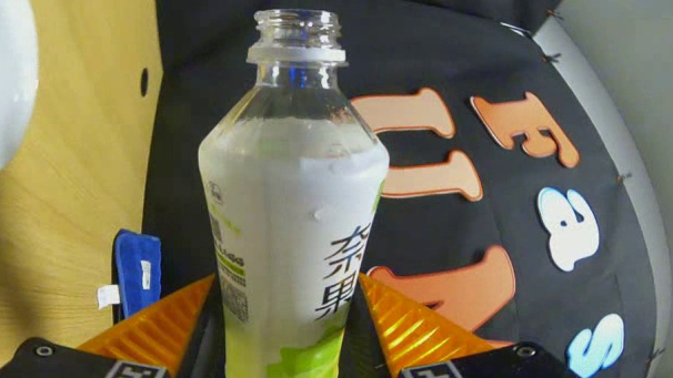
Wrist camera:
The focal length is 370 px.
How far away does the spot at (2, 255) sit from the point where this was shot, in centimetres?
approximately 13.3 centimeters

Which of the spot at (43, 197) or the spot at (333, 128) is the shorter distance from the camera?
the spot at (333, 128)

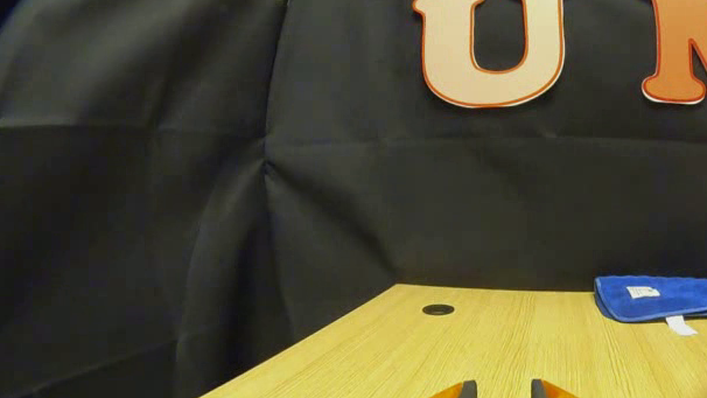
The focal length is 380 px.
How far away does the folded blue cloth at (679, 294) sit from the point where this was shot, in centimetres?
approximately 38.5 centimeters

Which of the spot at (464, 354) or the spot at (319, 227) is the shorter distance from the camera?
the spot at (464, 354)

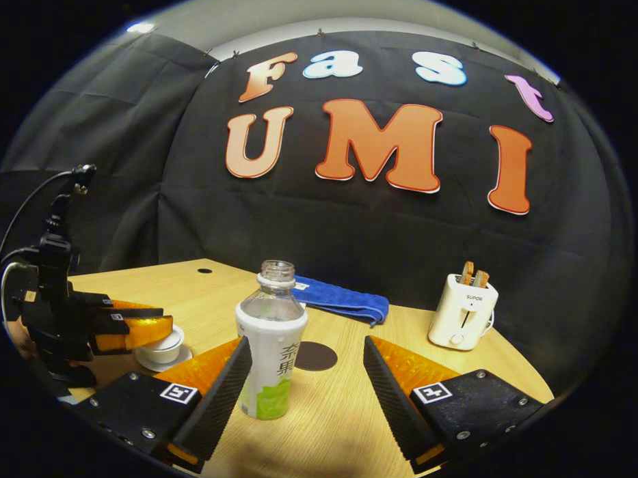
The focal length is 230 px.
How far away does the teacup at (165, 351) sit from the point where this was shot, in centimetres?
approximately 17.0 centimeters

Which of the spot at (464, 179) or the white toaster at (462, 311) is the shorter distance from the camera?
the white toaster at (462, 311)

